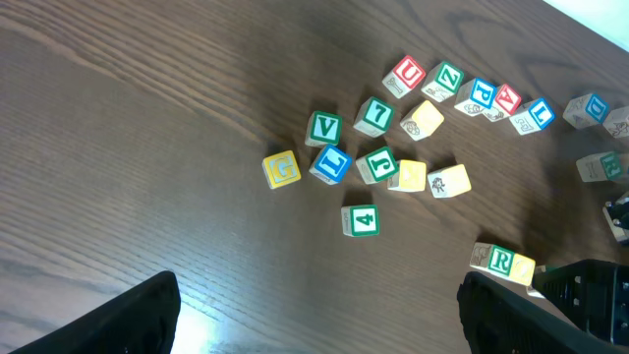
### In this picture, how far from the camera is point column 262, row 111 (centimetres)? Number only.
34.4

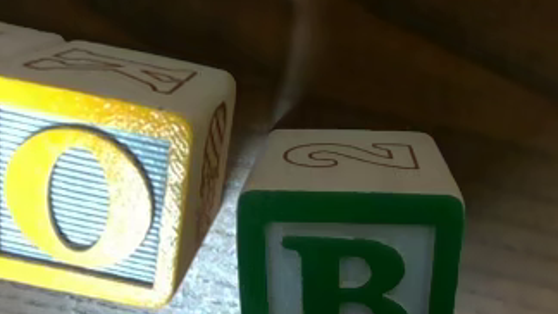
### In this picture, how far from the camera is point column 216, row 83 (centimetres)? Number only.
8.7

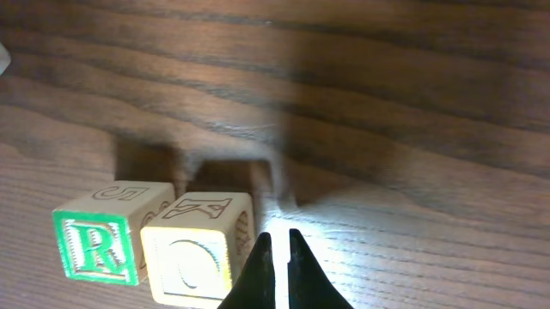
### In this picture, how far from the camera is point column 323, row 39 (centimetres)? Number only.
9.4

